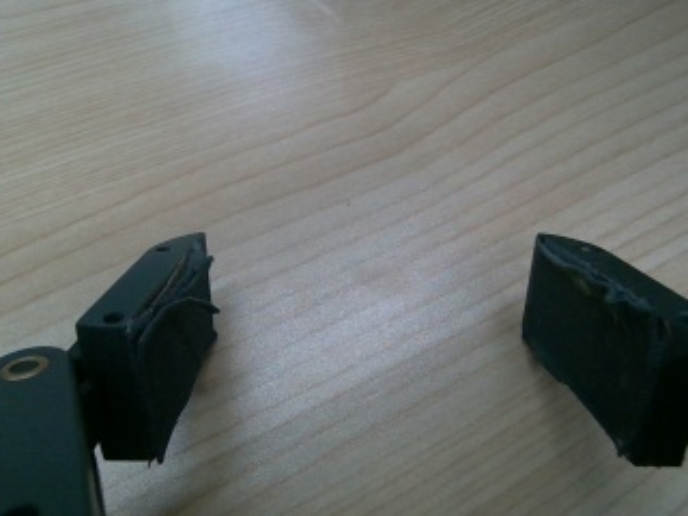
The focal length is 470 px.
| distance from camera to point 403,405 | 10.1 cm |
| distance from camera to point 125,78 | 14.2 cm |
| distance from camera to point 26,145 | 12.9 cm |
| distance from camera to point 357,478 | 9.4 cm |
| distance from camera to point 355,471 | 9.5 cm |
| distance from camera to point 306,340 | 10.7 cm |
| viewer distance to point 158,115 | 13.6 cm |
